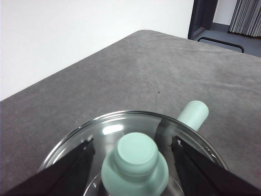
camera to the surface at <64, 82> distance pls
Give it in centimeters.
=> 49.8 centimeters from the camera.
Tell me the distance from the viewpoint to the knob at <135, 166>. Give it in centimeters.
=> Close to 11.5 centimeters.
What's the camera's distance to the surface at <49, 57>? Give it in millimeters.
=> Roughly 502 millimeters.
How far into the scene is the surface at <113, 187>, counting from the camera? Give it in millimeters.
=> I'd say 126 millimeters.
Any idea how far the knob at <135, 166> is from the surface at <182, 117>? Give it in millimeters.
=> About 143 millimeters, straight-line.
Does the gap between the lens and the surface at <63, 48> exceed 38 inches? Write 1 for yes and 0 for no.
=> 0
